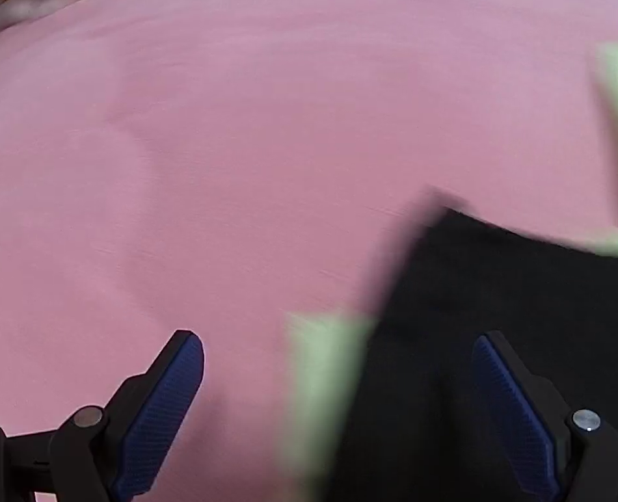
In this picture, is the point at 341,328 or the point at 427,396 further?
the point at 341,328

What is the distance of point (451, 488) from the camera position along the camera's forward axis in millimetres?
113

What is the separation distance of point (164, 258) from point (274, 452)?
4.25 inches

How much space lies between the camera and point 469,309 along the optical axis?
0.148 meters

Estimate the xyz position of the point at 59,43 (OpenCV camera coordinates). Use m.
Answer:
(-0.310, -0.246, 0.372)

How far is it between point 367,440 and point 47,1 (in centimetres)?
75.8

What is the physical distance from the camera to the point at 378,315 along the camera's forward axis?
6.18 inches

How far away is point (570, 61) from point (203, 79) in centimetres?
28.5

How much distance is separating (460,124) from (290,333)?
151mm

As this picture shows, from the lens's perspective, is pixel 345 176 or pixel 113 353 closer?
pixel 113 353

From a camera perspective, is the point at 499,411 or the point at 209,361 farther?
the point at 209,361

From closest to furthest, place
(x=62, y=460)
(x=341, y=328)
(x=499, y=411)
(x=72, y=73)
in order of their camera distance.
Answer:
(x=62, y=460)
(x=499, y=411)
(x=341, y=328)
(x=72, y=73)

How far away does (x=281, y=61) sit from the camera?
0.268 metres

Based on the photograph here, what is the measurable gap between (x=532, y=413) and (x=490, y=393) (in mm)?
23

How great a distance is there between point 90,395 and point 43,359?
40 millimetres

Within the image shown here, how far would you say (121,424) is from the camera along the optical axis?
72mm

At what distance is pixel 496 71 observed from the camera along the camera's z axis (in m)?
0.237

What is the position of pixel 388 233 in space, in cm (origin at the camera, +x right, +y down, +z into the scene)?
(3.7, -0.8, 18.2)

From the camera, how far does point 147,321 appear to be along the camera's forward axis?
17.7 cm

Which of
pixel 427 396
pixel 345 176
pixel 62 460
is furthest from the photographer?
pixel 345 176

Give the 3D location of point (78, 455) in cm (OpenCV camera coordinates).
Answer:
(-4.4, 3.9, 6.0)

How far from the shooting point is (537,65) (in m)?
0.238

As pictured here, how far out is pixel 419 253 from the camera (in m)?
0.169
